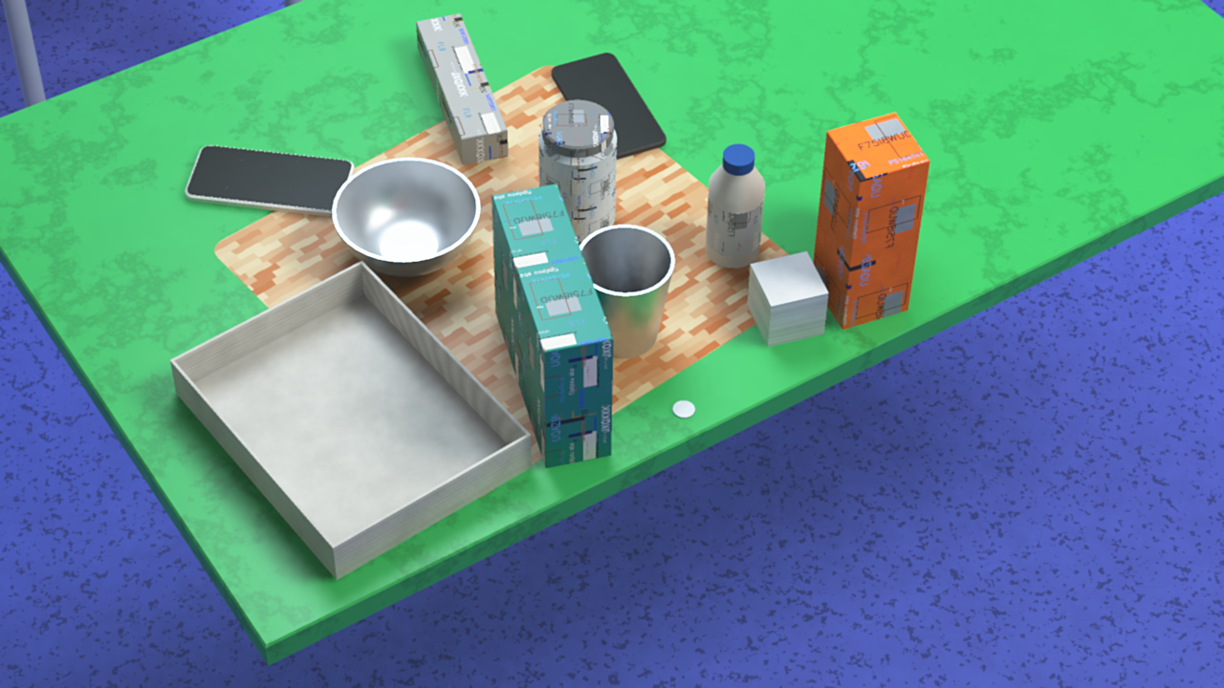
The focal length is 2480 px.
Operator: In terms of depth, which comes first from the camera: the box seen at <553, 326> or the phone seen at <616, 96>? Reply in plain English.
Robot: Looking at the box seen at <553, 326> and the phone seen at <616, 96>, what sits nearer the lens is the box.
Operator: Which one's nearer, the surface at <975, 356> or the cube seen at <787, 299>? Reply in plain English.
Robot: Of the surface at <975, 356> and the cube seen at <787, 299>, the shallower in depth is the cube seen at <787, 299>.
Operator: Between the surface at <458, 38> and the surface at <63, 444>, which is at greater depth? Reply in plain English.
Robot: Given the surface at <458, 38> and the surface at <63, 444>, the farther one from the lens is the surface at <63, 444>.
